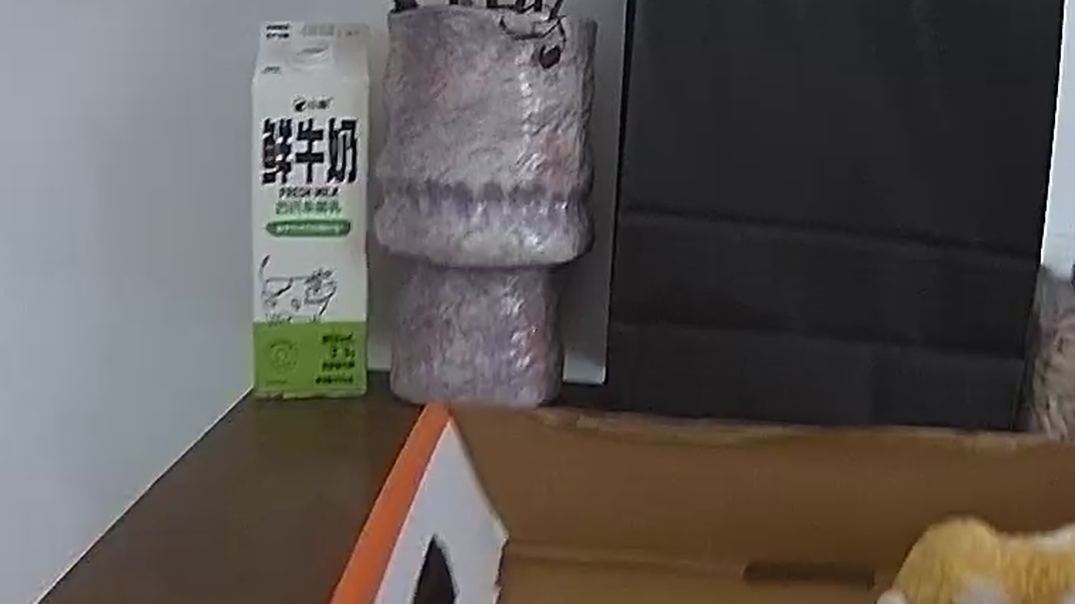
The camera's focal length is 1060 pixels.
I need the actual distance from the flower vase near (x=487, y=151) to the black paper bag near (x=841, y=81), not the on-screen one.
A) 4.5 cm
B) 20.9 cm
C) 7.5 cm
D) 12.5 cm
B
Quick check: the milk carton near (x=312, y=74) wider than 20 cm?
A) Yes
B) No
B
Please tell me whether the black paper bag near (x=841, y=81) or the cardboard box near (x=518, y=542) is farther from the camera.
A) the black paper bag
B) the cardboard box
A
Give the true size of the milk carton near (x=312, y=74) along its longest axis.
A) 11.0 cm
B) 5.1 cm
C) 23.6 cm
C
